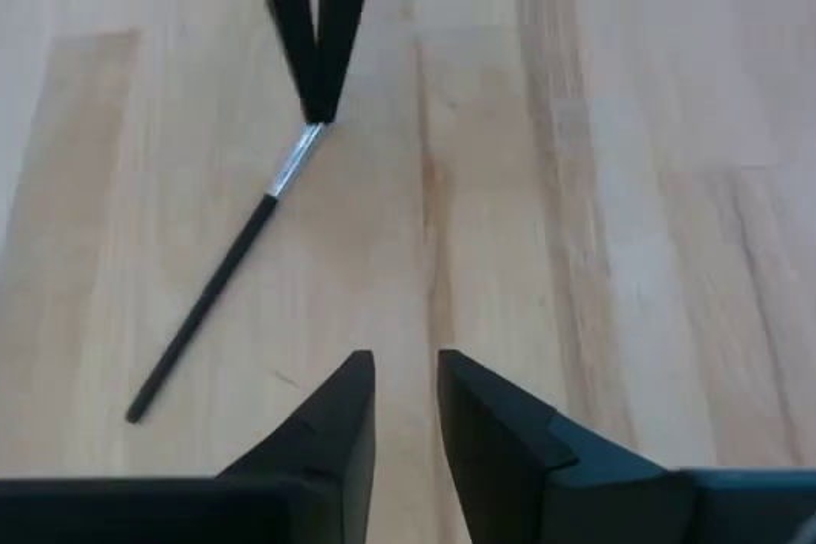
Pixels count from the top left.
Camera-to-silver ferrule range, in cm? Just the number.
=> 22.5
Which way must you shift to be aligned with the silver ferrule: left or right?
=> left
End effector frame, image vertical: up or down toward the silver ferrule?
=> up
